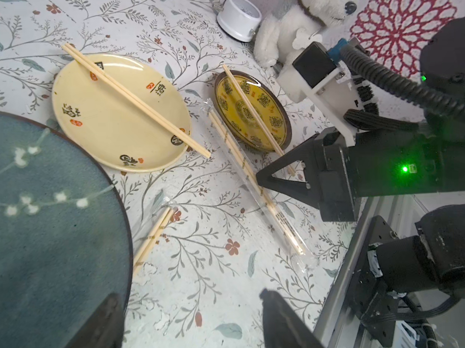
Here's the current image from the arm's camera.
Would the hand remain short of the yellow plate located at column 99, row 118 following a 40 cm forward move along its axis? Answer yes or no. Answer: no
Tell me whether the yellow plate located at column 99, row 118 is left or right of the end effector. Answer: left
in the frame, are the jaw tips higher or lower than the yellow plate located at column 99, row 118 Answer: lower
